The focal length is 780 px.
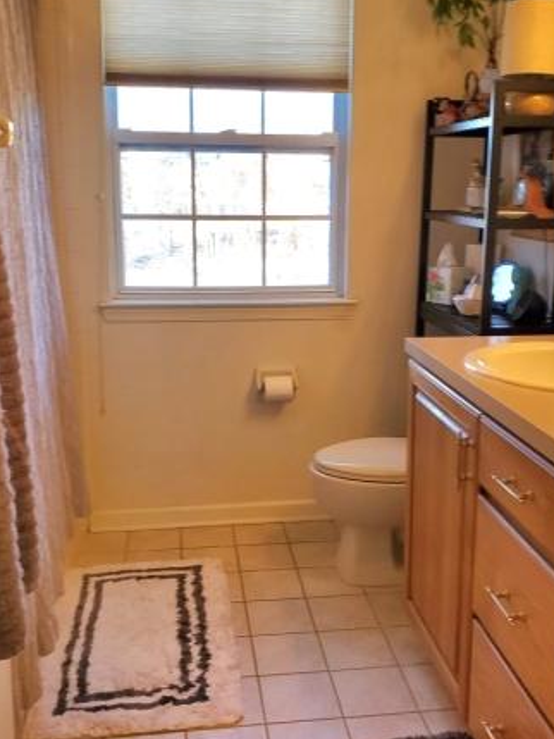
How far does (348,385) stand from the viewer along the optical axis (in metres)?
3.04

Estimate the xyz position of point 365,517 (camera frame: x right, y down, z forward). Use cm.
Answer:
(28, 47, 251)

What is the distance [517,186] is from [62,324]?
152cm

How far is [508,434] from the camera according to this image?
1.50 meters

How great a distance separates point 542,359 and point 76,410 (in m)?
1.59

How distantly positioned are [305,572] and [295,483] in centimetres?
47

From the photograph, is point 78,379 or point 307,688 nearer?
point 307,688

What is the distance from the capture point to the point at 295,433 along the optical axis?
121 inches

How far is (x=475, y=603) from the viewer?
67.1 inches

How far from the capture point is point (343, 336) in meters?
3.00

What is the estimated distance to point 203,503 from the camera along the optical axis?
3.08 metres

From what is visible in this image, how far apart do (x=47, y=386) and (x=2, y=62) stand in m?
0.92

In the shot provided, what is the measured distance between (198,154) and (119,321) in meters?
0.67

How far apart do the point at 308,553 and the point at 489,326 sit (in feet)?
3.56

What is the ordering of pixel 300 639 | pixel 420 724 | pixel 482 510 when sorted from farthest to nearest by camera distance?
pixel 300 639 > pixel 420 724 > pixel 482 510

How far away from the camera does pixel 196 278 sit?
2.95 meters

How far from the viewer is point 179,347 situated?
293 centimetres

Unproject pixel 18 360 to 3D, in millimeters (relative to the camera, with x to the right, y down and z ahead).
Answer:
(-323, -11, 991)

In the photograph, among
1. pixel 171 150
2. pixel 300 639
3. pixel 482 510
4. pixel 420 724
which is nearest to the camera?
pixel 482 510

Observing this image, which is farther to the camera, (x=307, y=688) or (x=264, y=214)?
(x=264, y=214)

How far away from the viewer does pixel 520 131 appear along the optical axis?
251cm

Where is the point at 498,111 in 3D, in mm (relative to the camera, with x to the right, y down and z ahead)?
(627, -732, 2175)

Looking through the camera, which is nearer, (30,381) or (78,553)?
(30,381)
